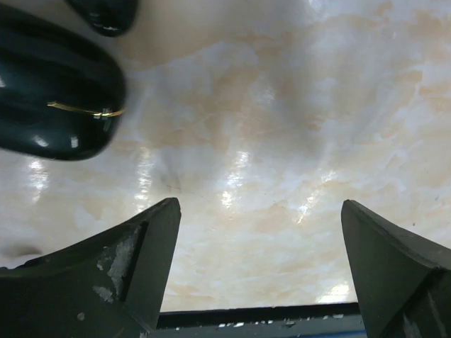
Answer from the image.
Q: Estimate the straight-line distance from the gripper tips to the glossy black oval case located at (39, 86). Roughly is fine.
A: around 99 millimeters
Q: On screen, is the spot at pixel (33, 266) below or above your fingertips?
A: below
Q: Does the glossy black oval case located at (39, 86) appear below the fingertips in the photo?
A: no
